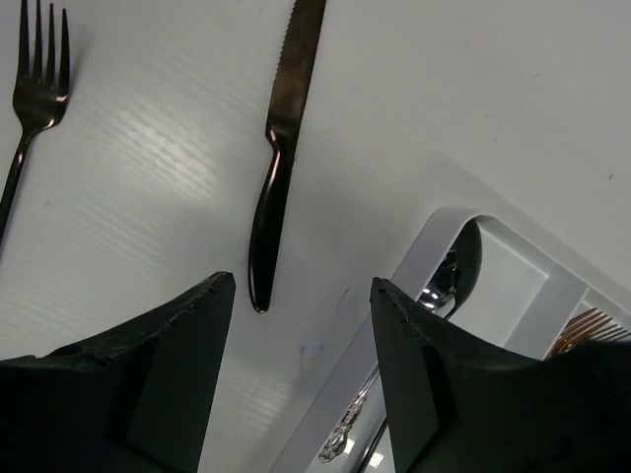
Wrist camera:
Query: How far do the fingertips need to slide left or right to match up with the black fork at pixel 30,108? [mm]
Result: 140 mm left
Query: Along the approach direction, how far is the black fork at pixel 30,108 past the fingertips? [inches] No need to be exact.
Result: 4 in
